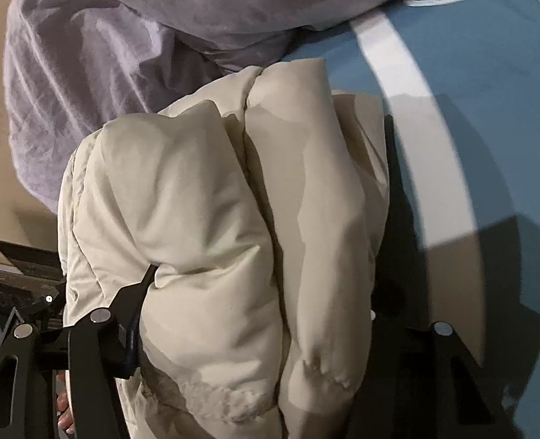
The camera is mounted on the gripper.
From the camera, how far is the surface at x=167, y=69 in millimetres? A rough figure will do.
Estimated at 221 mm.
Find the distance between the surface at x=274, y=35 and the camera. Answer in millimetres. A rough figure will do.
Depth: 195 mm.
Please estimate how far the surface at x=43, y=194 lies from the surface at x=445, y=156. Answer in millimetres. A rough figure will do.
Roughly 582 mm in a straight line.
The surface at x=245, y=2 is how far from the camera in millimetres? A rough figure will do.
I'd estimate 143 mm.
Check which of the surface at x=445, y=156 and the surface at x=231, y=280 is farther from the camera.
The surface at x=445, y=156 is the more distant one.
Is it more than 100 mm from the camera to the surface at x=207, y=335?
no
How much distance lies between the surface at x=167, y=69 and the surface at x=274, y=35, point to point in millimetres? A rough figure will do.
The distance is about 105 mm.
